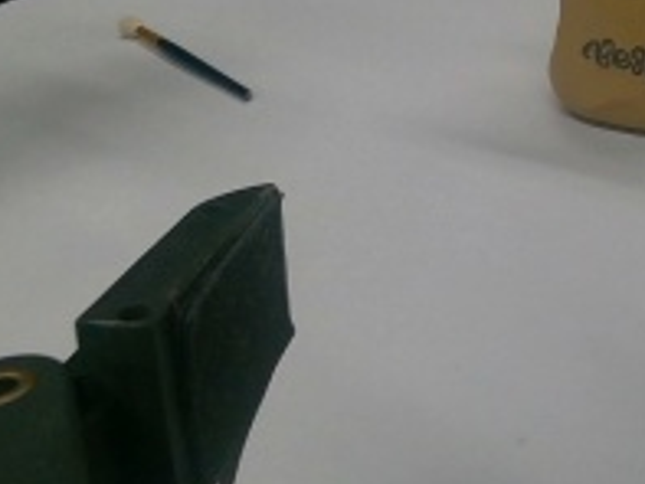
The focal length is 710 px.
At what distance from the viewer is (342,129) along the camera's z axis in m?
0.310

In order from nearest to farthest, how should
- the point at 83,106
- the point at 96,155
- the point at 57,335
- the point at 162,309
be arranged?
the point at 162,309
the point at 57,335
the point at 96,155
the point at 83,106

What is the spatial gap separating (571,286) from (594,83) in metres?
0.088

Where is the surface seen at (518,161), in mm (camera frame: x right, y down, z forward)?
(73, -30, 257)

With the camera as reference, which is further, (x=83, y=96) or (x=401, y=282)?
(x=83, y=96)

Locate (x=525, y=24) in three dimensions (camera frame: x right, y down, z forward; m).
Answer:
(0.105, -0.114, 0.354)

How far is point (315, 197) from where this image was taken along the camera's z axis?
0.272 m

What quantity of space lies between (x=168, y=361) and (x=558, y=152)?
0.216 meters

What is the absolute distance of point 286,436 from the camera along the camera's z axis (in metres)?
0.189

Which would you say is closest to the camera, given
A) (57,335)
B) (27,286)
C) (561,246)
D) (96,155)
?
(561,246)

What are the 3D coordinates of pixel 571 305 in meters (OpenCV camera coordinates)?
(0.070, 0.018, 0.194)

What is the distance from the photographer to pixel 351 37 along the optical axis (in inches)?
15.41

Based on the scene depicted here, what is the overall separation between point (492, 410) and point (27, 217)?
216 mm

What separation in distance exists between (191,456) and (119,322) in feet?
0.053

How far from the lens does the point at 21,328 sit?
0.254 meters

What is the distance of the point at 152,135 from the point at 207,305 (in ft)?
0.933

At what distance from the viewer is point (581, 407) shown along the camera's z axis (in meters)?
0.168

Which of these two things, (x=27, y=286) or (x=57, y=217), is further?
(x=57, y=217)

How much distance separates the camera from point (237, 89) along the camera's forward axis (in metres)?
0.362

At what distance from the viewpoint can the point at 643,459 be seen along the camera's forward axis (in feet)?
0.501

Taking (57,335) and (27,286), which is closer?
(57,335)

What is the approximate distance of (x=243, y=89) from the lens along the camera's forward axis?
1.181ft
